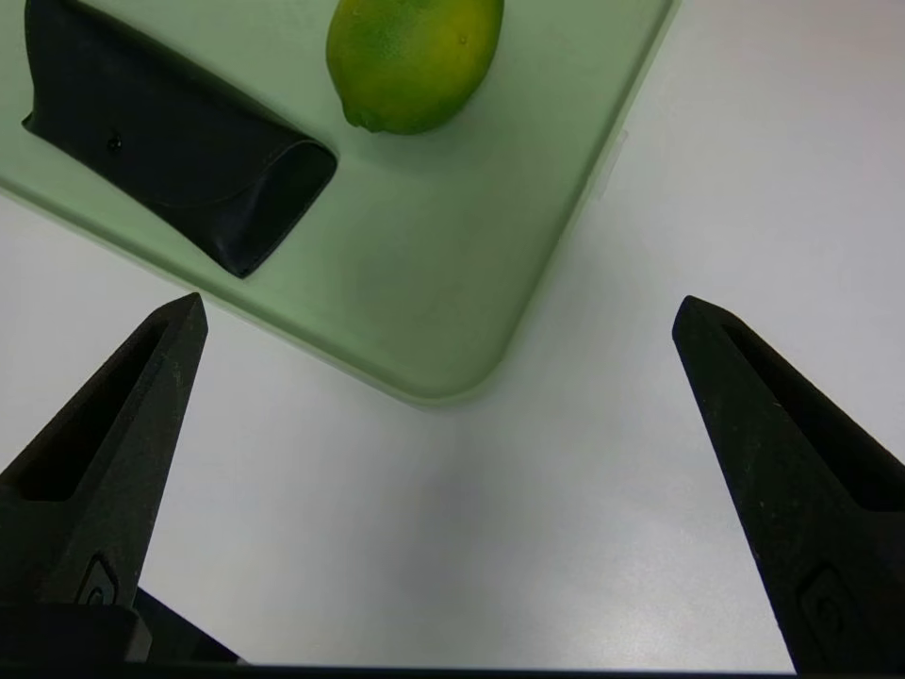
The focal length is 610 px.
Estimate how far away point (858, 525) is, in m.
0.07
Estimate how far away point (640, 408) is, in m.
0.25
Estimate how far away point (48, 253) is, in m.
0.33
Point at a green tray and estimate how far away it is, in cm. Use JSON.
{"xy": [394, 284], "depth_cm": 27.5}
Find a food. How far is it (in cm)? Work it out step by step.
Location: (411, 48)
Endpoints: (329, 67), (488, 67)
Apparent size = 488 - 329 = 159 px
Physical size ≈ 6.2 cm
Distance = focal length × physical size / apparent size = 610 × 6.2 / 159 = 23.8 cm
